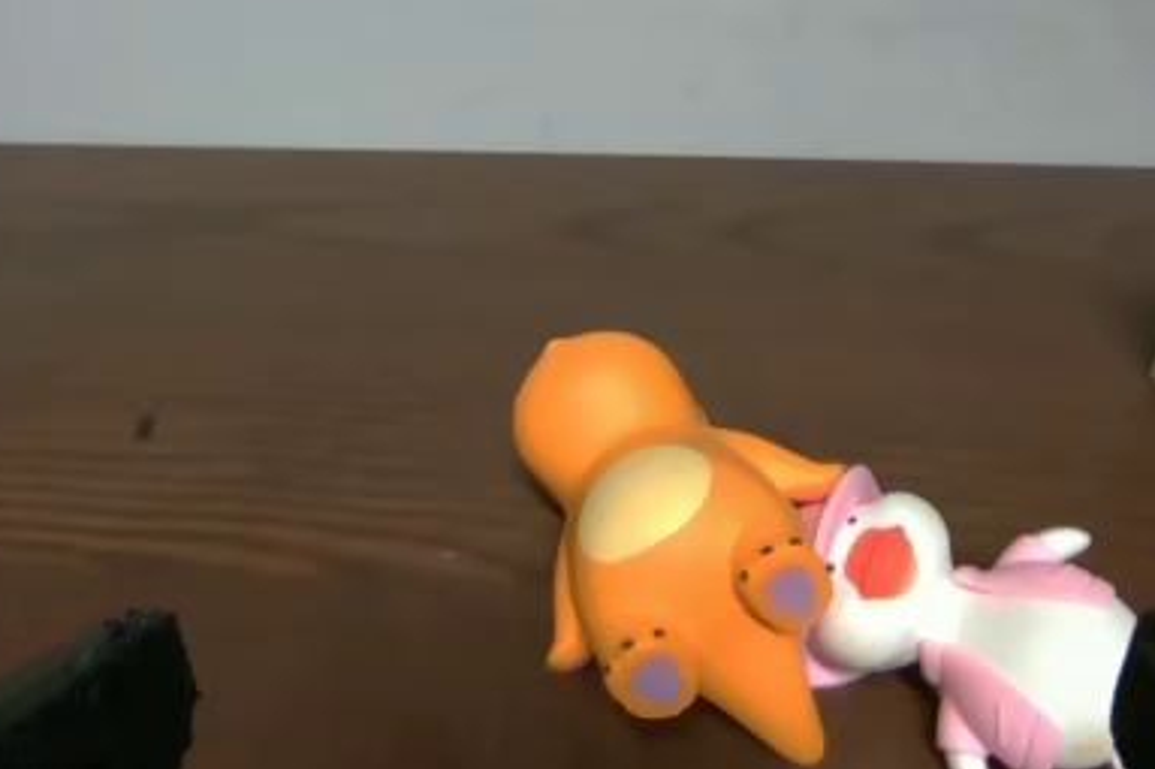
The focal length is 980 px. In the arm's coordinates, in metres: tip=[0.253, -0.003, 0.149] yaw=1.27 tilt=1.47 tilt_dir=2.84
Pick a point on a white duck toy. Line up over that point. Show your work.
White duck toy: at (1014, 631)
Where the gripper would land: below the picture
Offset right in the picture ≈ 0.102 m
Offset up in the picture ≈ 0.112 m
Picture right, in the arm's axes = (cos(yaw), sin(yaw)) = (cos(1.27), sin(1.27)) = (0.296, 0.955)
Picture up, in the arm's axes = (-sin(yaw), cos(yaw)) = (-0.955, 0.296)
Move = offset right × picture right + offset up × picture up = 0.102 × (0.296, 0.955) + 0.112 × (-0.955, 0.296) = (-0.077, 0.131) m
New position = tip + move = (0.253, -0.003) + (-0.077, 0.131) = (0.176, 0.128) m
Length of the move = √((-0.077)² + 0.131²) = 0.152 m
Already lined up (within 0.02 m)? 0.152 ≥ 0.02, so no
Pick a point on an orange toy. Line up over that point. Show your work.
Orange toy: at (695, 583)
Where the gripper would land: below the picture
Offset right in the picture ≈ 0.017 m
Offset up in the picture ≈ 0.110 m
Picture right, in the arm's axes = (cos(yaw), sin(yaw)) = (cos(1.27), sin(1.27)) = (0.296, 0.955)
Picture up, in the arm's axes = (-sin(yaw), cos(yaw)) = (-0.955, 0.296)
Move = offset right × picture right + offset up × picture up = 0.017 × (0.296, 0.955) + 0.110 × (-0.955, 0.296) = (-0.100, 0.049) m
New position = tip + move = (0.253, -0.003) + (-0.100, 0.049) = (0.153, 0.046) m
Length of the move = √((-0.100)² + 0.049²) = 0.111 m
Already lined up (within 0.02 m)? 0.111 ≥ 0.02, so no
